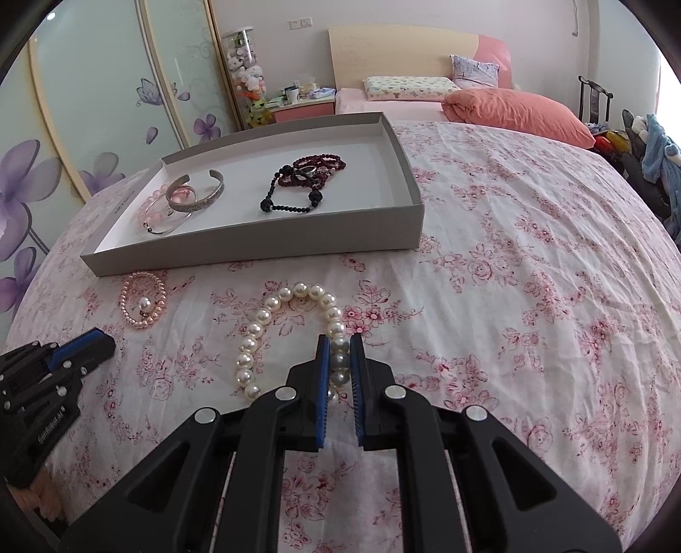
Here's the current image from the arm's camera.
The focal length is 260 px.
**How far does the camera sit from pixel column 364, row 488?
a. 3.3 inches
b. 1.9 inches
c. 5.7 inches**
a. 3.3 inches

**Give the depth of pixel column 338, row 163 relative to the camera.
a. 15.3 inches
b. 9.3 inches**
b. 9.3 inches

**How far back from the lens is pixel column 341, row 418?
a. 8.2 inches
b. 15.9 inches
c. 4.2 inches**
c. 4.2 inches

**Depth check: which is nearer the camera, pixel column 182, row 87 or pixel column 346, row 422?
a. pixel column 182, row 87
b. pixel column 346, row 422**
b. pixel column 346, row 422

